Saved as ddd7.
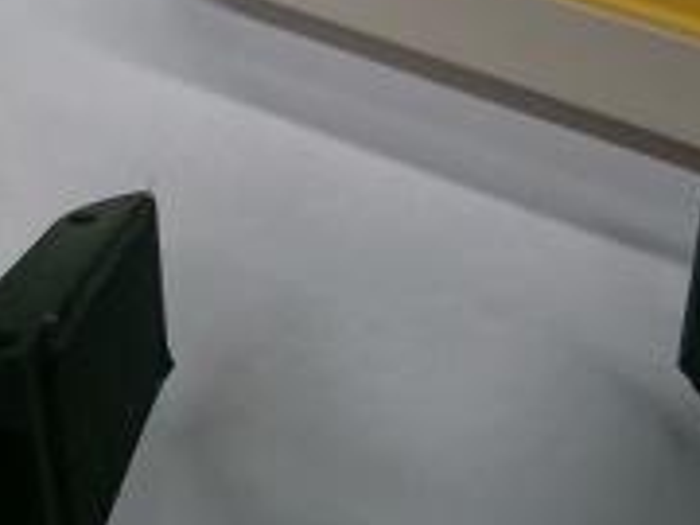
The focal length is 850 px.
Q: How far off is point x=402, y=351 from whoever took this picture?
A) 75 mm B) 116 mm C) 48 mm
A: B)
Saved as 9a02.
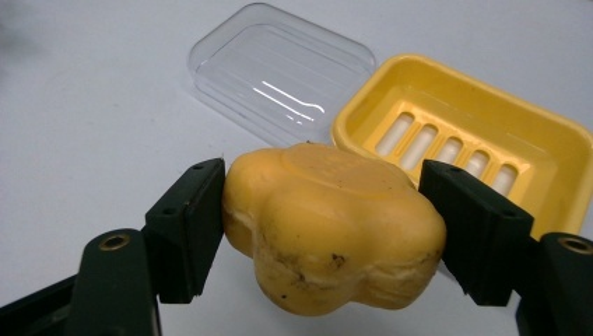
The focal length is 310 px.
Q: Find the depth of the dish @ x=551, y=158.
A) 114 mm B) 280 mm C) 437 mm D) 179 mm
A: D)
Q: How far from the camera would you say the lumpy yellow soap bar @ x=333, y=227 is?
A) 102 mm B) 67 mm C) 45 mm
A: B)
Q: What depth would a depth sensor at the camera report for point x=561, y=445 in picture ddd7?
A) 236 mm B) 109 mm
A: B)
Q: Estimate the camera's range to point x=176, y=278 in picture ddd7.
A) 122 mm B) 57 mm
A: A)
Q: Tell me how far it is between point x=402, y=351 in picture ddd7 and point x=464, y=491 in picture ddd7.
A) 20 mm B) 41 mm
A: A)
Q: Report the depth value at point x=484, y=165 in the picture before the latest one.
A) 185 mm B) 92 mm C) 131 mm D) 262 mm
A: C)
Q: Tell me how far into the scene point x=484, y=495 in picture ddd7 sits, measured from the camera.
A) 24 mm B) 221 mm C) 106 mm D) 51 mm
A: C)
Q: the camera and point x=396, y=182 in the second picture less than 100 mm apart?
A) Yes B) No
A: A)
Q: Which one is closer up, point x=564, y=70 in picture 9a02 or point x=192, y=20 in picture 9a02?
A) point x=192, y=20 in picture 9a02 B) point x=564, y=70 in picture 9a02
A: B)
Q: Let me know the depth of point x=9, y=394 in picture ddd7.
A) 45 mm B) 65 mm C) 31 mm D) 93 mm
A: B)
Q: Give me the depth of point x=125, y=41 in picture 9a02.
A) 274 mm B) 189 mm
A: A)
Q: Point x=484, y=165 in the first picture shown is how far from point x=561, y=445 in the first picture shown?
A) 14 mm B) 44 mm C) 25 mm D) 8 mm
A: B)
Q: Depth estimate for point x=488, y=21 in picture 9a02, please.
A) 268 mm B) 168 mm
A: A)
